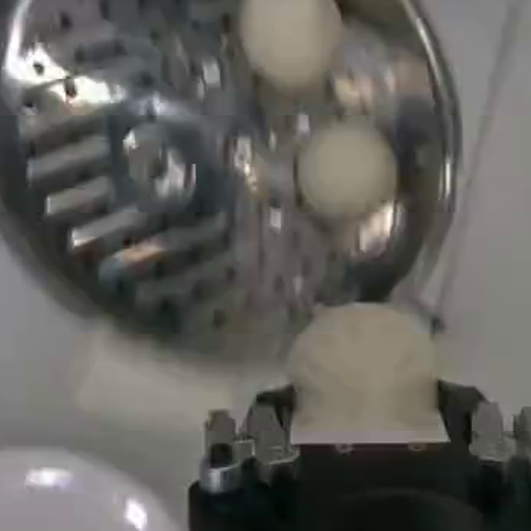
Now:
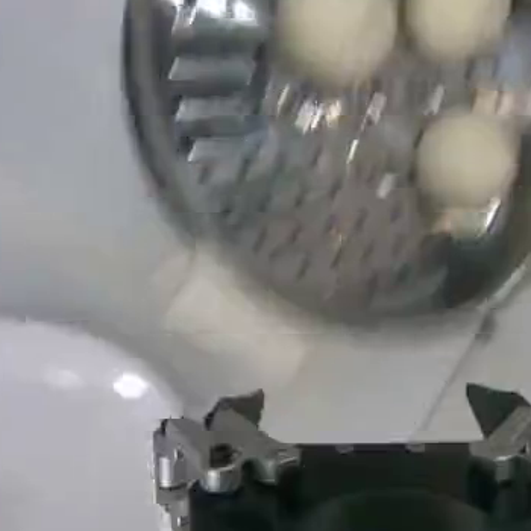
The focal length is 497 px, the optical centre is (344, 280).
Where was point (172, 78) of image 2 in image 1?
[30, 179]
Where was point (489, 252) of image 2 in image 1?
[397, 249]
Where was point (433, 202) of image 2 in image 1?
[328, 217]
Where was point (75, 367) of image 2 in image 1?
[32, 486]
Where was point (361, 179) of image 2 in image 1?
[251, 221]
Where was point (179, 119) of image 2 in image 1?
[49, 214]
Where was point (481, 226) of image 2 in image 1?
[384, 229]
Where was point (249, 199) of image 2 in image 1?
[143, 270]
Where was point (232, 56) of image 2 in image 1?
[87, 138]
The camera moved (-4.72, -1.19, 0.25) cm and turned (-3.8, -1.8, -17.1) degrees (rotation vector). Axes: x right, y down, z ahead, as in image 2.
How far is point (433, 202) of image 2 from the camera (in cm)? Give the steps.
Match in image 1: (328, 217)
Lens distortion: small
Without the rotation = (328, 217) rotated by (3.8, 1.8, 17.1) degrees = (368, 184)
Shift in x = 368 - 433 = -65 px
Pixels from centre = 368 - 344 = 24 px
Depth = (focal length * move right - pixels from centre * move ahead) / shift = (497 * (-4.72) - 24 * 0.25) / (-65) = (-2345.84 - 6) / (-65) = -2351.84 / (-65) = 36.2 cm
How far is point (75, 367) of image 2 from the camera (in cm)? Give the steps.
Match in image 1: (32, 486)
Lens distortion: too large to triangulate
Depth by eye ~ 38.7 cm
